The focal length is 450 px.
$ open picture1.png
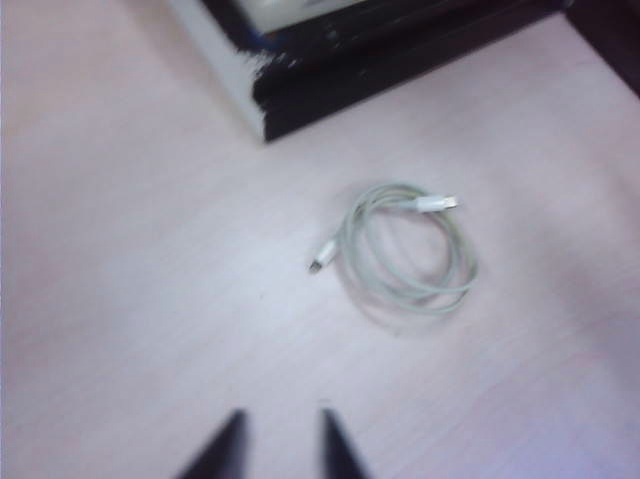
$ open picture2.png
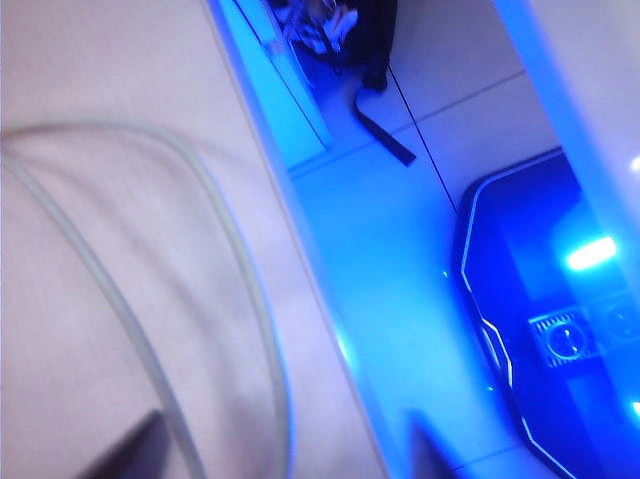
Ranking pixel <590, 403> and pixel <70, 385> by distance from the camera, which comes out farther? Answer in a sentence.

That's pixel <590, 403>.

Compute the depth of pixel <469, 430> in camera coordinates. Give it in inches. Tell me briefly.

31.9 inches.

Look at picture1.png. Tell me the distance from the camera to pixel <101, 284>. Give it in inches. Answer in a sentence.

Pixel <101, 284> sits about 9.4 inches away.

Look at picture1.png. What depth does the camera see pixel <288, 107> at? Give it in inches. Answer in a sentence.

I'd estimate 10.6 inches.

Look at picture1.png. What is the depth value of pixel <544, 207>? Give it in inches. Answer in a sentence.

Pixel <544, 207> sits about 12.1 inches away.

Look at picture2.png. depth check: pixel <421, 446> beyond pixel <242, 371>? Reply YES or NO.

NO

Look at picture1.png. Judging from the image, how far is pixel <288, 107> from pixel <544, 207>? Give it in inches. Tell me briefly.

Around 7.2 inches.

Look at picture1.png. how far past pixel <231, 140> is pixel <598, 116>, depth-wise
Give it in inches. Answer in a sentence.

My estimate is 2.5 inches.

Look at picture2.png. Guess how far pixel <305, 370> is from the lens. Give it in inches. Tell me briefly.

Looks like 4.7 inches.

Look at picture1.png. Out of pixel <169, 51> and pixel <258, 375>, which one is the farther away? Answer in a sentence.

Pixel <169, 51> lies farther out.

